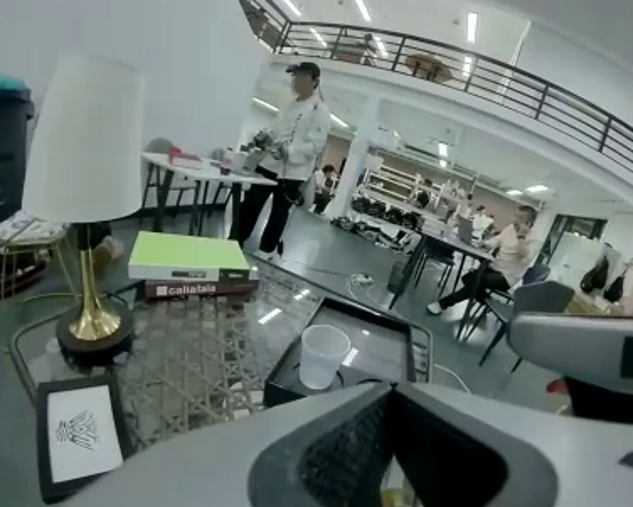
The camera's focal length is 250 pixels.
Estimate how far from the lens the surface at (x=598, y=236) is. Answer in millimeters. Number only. 3180
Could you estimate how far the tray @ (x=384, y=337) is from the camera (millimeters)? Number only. 531
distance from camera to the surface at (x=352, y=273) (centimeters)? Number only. 257.3
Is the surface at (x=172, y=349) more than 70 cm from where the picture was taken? No.
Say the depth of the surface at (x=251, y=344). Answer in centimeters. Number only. 45.8
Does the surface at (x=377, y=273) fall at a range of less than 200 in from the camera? Yes.
